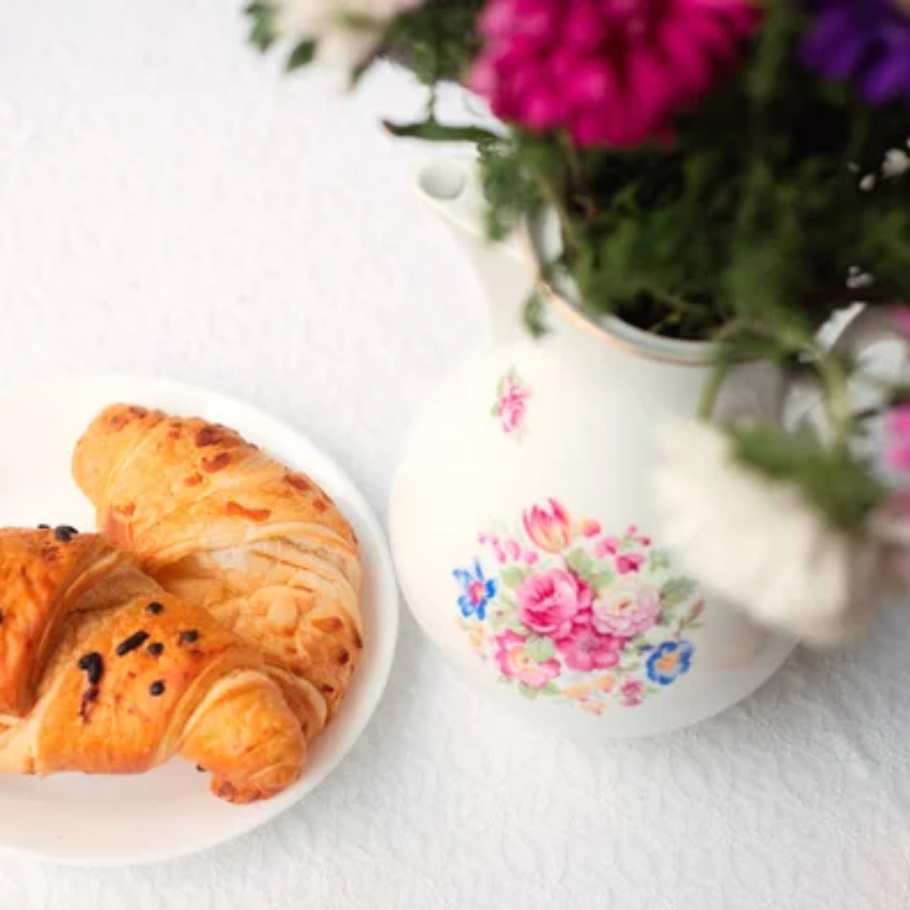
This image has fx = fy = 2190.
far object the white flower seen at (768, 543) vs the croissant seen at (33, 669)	the croissant
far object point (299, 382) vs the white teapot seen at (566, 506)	point (299, 382)
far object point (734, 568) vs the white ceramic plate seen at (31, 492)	the white ceramic plate seen at (31, 492)
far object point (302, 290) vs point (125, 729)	point (302, 290)
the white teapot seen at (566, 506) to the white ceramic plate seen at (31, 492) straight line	23.2cm
